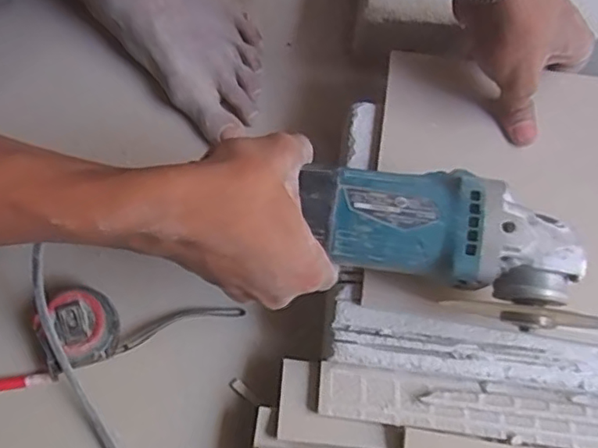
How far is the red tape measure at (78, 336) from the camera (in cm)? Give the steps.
Endpoints: (39, 341), (117, 312)
Actual span ≈ 6.7 cm
Span in pixels = √((117 − 39)² + (341 − 312)²) = 83 px
Focal length ≈ 580 px
Depth = focal length × actual span / span in pixels = 580 × 6.7 / 83 = 46.8 cm
